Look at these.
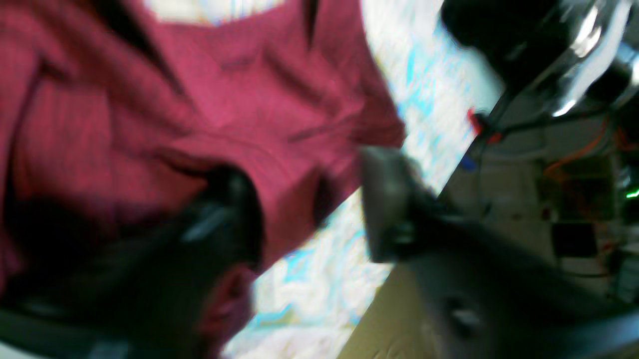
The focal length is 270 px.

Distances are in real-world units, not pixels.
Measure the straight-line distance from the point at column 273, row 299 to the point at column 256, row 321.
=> ~1.9 centimetres.
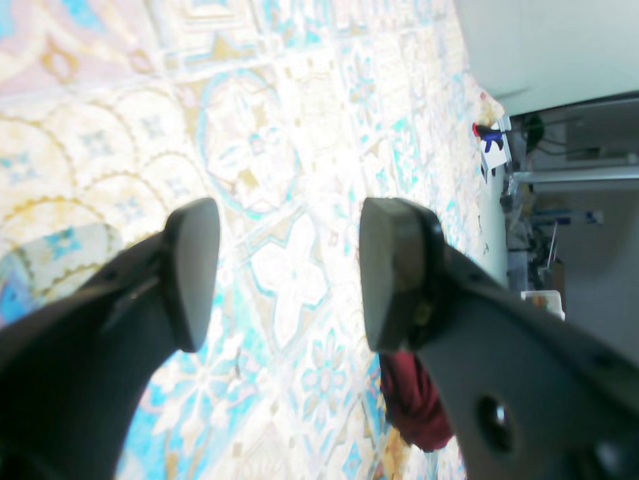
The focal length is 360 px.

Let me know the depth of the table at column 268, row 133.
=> ~22.7 centimetres.
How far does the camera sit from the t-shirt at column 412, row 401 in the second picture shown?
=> ~34.0 centimetres.
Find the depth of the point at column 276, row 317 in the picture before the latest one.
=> ~20.2 centimetres.
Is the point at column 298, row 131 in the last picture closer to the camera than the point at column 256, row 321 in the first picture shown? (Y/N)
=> N.
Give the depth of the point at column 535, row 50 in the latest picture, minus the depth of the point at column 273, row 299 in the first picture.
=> 54.9 centimetres.
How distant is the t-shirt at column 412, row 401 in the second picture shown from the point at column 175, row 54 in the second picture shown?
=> ~33.2 centimetres.
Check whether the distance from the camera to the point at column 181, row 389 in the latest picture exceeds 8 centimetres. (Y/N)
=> Y.
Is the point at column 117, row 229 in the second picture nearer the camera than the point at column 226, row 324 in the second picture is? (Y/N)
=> Y.
